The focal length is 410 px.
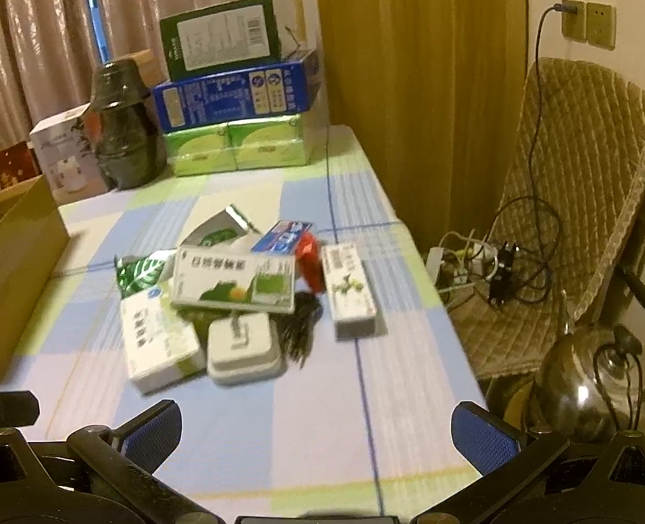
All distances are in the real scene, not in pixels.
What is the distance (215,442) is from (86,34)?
1795mm

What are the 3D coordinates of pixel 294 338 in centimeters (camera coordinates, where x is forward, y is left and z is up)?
(37.2, 2.6, -7.0)

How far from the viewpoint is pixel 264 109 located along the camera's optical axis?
68.6cm

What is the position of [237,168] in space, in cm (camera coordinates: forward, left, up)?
(74.8, 15.8, 17.7)

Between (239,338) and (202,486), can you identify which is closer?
(202,486)

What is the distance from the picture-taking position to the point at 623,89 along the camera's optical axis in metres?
0.51

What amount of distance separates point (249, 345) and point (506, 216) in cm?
82.7

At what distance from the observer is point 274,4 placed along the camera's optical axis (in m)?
0.58

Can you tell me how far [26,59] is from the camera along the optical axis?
4.313 ft

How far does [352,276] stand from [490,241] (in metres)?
0.70

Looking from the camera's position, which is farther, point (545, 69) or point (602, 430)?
point (545, 69)

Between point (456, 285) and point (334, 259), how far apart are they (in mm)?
550

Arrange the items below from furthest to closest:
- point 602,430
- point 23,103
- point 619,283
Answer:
1. point 23,103
2. point 619,283
3. point 602,430

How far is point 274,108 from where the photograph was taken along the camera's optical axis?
68.5 centimetres

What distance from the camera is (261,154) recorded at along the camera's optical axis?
2.391ft

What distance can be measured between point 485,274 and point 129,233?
2.513ft

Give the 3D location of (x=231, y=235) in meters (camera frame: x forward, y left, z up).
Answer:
(0.503, 0.113, 0.034)

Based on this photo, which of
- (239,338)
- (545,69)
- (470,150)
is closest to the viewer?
(239,338)

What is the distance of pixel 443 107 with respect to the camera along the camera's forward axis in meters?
0.93

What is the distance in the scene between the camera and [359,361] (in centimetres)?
35.5

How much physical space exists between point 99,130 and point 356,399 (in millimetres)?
718

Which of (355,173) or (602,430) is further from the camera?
(355,173)

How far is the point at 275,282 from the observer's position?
38.8cm
